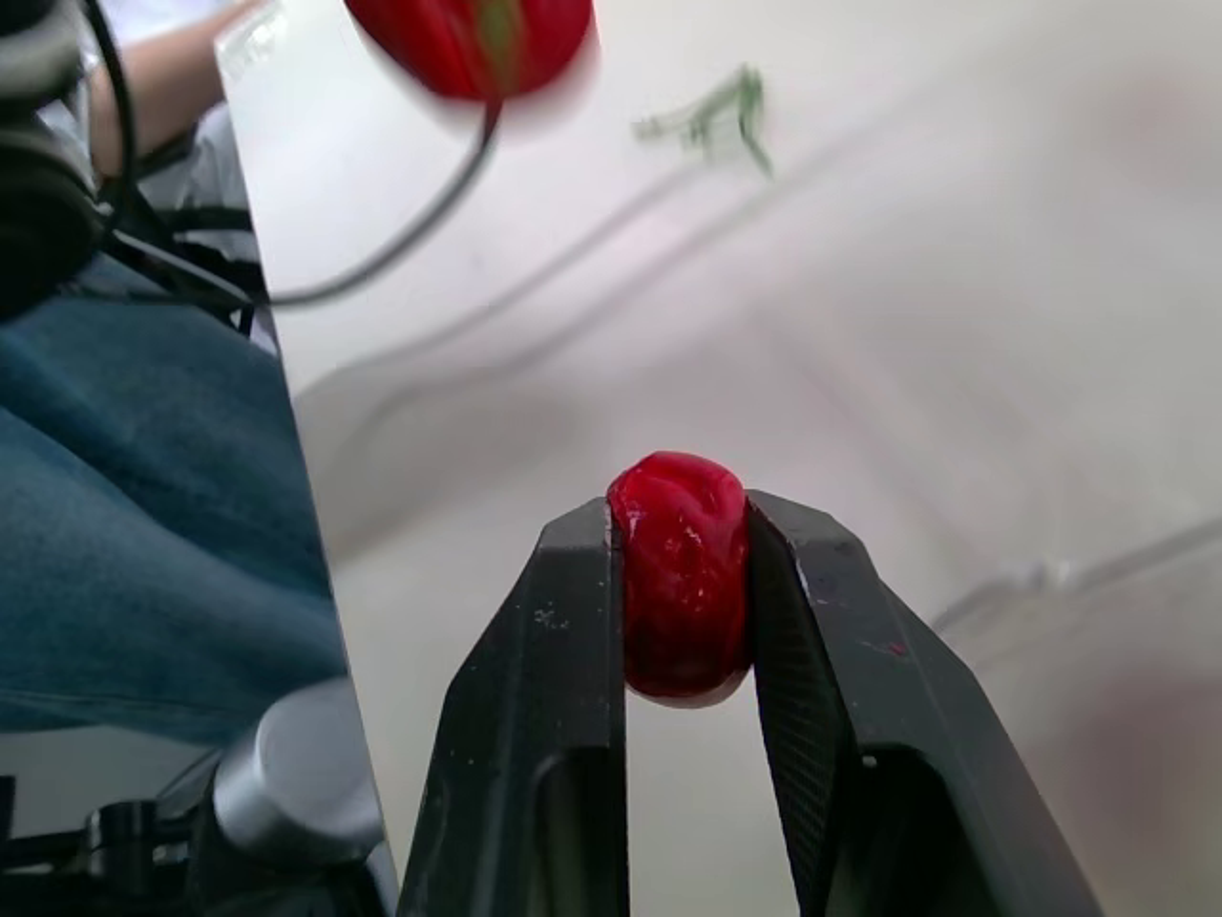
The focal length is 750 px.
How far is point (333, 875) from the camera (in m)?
0.377
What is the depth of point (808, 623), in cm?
6.8
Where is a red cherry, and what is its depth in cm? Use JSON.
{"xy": [676, 505], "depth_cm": 8.7}
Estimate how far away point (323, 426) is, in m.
0.308
